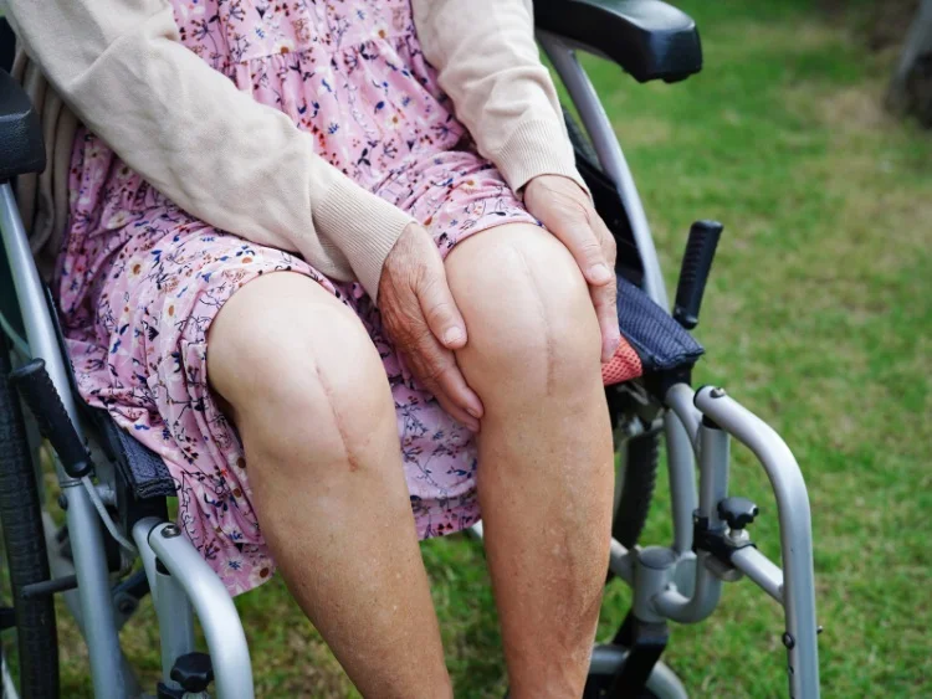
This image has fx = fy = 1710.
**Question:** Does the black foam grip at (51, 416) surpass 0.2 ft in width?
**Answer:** no

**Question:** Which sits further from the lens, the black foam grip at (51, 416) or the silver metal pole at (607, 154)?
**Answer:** silver metal pole

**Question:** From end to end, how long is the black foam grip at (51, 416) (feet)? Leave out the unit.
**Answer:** 0.3

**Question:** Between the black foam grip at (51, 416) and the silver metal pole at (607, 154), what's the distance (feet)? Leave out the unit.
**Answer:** 2.1

